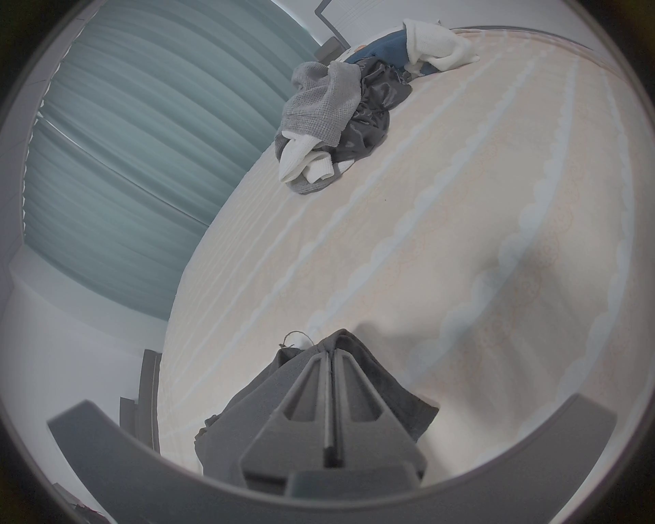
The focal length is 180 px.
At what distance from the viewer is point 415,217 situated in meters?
0.132

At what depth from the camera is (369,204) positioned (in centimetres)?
17.0

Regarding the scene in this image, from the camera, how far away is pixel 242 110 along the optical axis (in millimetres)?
943

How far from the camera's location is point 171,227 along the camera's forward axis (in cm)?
123.9

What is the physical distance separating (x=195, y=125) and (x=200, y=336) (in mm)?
1416

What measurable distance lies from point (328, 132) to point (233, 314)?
29.2 cm

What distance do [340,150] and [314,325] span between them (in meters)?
0.211

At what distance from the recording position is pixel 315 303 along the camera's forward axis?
16.2 centimetres

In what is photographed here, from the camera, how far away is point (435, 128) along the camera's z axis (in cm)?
15.3

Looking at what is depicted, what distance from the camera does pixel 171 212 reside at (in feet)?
3.835

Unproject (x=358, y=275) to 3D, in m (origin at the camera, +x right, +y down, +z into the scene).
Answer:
(0.026, 0.011, 0.145)

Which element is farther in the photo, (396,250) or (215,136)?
(215,136)

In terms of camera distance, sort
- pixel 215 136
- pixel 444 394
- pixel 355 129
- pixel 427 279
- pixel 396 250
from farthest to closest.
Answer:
1. pixel 215 136
2. pixel 355 129
3. pixel 396 250
4. pixel 427 279
5. pixel 444 394

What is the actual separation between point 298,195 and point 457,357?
291 millimetres

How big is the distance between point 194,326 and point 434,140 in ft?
2.047

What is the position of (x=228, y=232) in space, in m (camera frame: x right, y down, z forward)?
(-0.329, -0.098, 0.537)

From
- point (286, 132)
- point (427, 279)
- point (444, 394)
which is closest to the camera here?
point (444, 394)

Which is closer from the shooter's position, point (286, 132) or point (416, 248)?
point (416, 248)

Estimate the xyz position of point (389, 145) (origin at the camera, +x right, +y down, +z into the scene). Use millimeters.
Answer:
(78, -145, 190)

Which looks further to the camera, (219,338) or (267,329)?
(219,338)

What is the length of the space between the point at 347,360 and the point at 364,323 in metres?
0.048

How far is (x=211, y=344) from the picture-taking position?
0.280 m

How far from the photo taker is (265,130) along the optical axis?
1.096m
